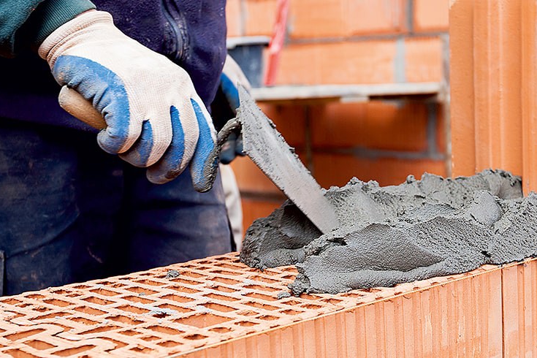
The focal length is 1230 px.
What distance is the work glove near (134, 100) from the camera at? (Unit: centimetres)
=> About 105.9 centimetres.
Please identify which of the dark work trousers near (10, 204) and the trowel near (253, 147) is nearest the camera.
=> The trowel.
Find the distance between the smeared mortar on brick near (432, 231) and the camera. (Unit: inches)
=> About 39.6 inches.
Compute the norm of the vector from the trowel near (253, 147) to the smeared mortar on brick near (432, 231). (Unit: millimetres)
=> About 161 millimetres.
